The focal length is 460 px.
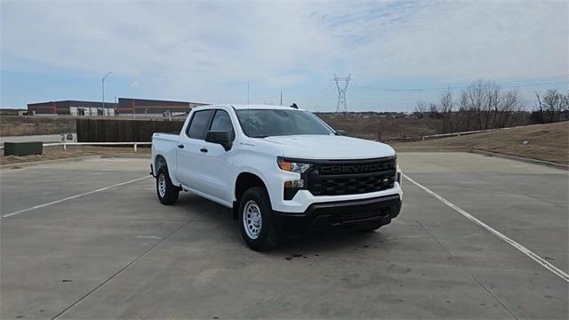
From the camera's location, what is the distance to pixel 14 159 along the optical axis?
17.5 metres

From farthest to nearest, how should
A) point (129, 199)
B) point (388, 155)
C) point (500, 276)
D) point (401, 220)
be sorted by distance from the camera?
point (129, 199), point (401, 220), point (388, 155), point (500, 276)

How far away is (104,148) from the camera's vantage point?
30.0 m

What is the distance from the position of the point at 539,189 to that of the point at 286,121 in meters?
7.68

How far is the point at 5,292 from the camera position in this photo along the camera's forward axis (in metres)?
4.41

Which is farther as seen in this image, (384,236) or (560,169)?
(560,169)

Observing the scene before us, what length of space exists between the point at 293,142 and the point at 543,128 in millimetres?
29571

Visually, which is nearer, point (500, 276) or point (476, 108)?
point (500, 276)

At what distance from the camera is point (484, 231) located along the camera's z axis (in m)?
6.95

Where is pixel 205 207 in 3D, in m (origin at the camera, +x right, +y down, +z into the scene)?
(-1.52, 0.92, 8.83)

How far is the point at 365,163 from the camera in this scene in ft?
18.3

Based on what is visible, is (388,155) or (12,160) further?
(12,160)

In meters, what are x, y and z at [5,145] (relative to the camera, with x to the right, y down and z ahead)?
(-11.31, -0.60, 18.58)

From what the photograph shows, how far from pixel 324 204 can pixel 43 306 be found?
3.01 m

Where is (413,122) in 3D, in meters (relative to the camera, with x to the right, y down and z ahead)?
(21.75, -6.35, 76.94)

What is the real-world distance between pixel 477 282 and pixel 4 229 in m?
6.59

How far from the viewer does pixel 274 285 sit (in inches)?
182

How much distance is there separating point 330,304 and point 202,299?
118 cm

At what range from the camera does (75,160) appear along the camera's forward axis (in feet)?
66.5

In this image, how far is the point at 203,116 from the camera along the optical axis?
7.86 meters

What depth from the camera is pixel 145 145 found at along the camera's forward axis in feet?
116

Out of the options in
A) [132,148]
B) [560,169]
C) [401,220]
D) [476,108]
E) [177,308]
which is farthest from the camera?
[476,108]

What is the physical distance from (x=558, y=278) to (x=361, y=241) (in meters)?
2.36
